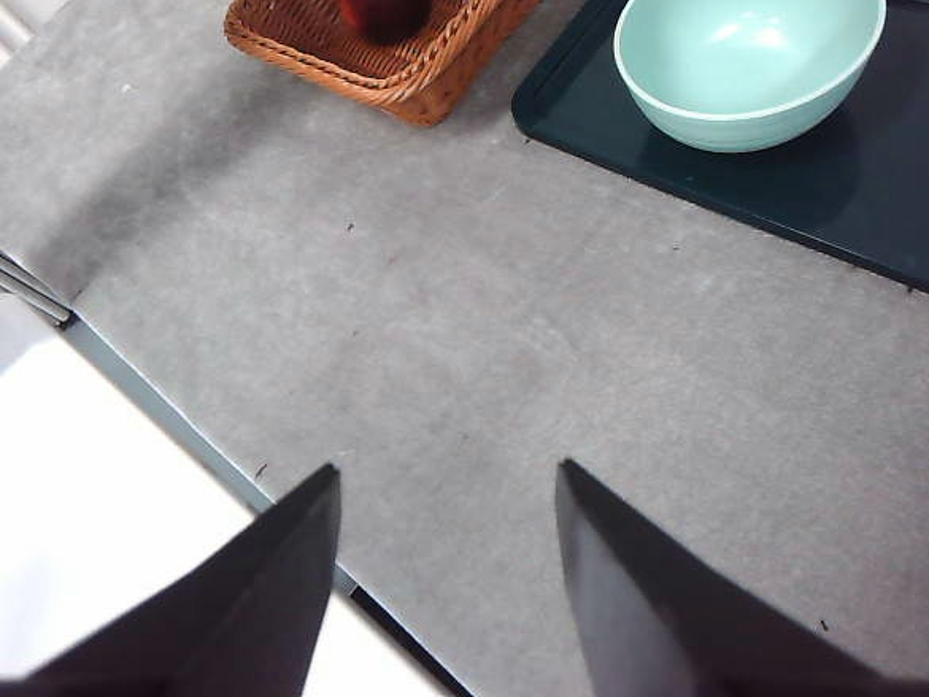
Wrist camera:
If a hook dragged the teal bowl located at <747, 37> horizontally until it lined up with the picture's centre, would it move right or left?
=> left
If the image is split into two equal columns numbered 0 and 1 from the right, which holds the teal bowl located at <747, 37>, column 1 or column 0?
=> column 0
